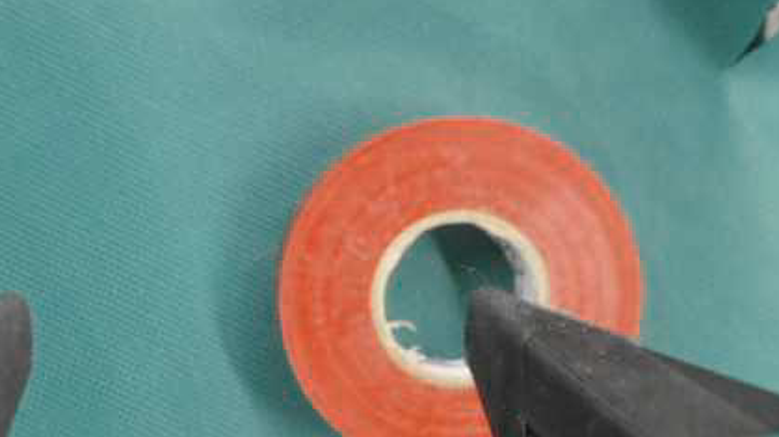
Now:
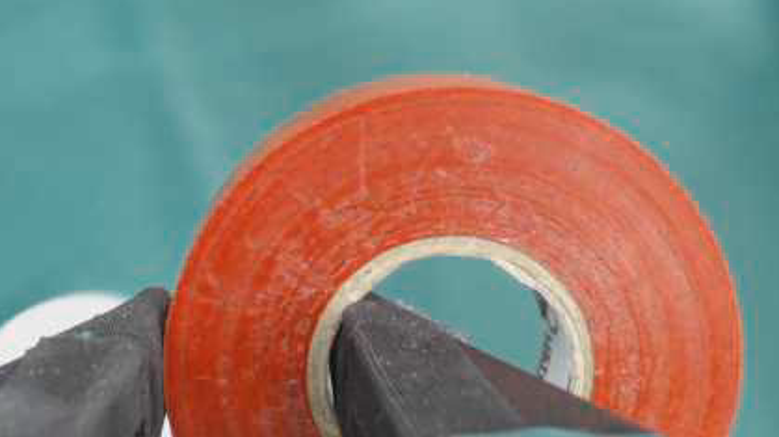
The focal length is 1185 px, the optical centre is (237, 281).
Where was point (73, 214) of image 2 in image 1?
out of view
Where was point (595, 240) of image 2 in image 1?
moved
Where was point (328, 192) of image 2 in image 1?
moved
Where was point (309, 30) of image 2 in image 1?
out of view
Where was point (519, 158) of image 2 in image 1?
moved
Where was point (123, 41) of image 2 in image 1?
out of view
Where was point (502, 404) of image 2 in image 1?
on the gripper
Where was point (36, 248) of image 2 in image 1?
out of view
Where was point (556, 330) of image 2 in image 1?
moved
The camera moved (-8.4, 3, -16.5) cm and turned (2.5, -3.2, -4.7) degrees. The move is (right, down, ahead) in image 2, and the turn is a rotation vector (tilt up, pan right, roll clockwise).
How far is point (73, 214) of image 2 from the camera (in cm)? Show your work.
Match in image 1: out of view, so can't triangulate
Depth by eye ≈ 43.7 cm
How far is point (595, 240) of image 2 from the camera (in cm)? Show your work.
Match in image 1: it moved, so can't triangulate
Depth by eye ≈ 13.9 cm
